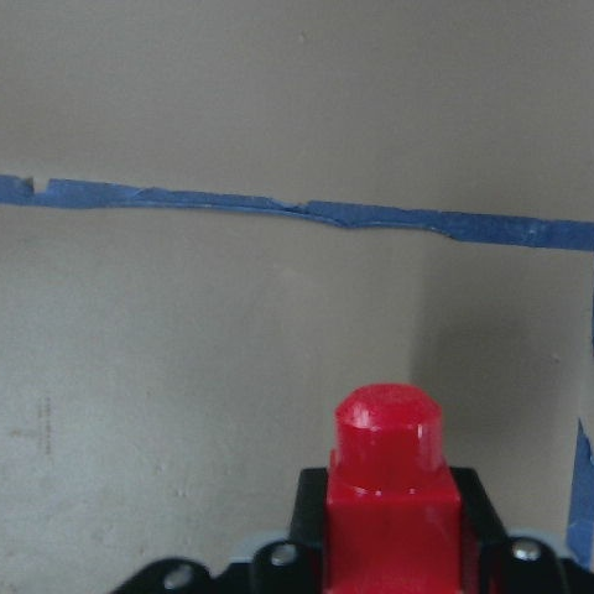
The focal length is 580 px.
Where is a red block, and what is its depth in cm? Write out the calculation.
Pixel: (394, 500)
Edge pixels: (328, 488), (456, 488)
Size in the image = 456 - 328 = 128 px
Physical size: about 2.9 cm
Distance = focal length * physical size / size in the image = 580 * 2.9 / 128 = 13.1 cm
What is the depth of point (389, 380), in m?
0.20
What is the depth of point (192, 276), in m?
0.20
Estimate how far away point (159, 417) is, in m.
0.20
